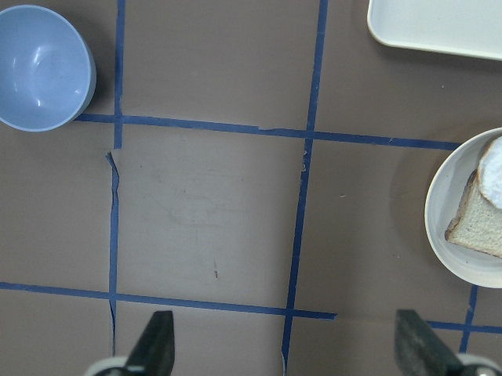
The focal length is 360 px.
If the image centre were the origin and the x-axis pointed left, would the plate at pixel x=478, y=268's x value be negative or positive?
Answer:
negative
Should a person facing the camera turn right to look at the bread at pixel x=474, y=229?
Answer:
no
